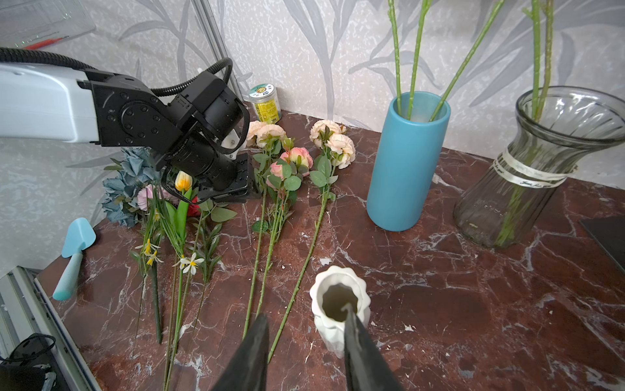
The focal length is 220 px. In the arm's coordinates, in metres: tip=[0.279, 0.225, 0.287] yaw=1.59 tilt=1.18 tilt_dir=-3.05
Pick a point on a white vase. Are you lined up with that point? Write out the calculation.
White vase: at (326, 330)
Where the gripper would land, going straight down: (339, 376)
Offset right in the picture ≈ -0.001 m
Offset up in the picture ≈ 0.023 m
Picture right, in the arm's axes = (cos(yaw), sin(yaw)) = (cos(1.59), sin(1.59)) = (-0.019, 1.000)
Picture up, in the arm's axes = (-sin(yaw), cos(yaw)) = (-1.000, -0.019)
Move = offset right × picture right + offset up × picture up = -0.001 × (-0.019, 1.000) + 0.023 × (-1.000, -0.019) = (-0.023, -0.001) m
Target = tip + move = (0.279, 0.225) + (-0.023, -0.001) = (0.256, 0.224) m
Distance to move = √((-0.023)² + (-0.001)²) = 0.023 m
Lined up (within 0.02 m)? 0.023 ≥ 0.02, so no
